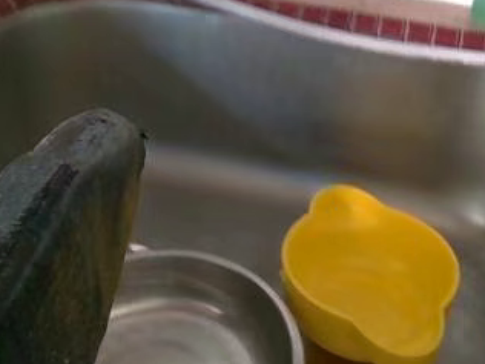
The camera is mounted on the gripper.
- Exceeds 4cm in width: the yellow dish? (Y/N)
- Y
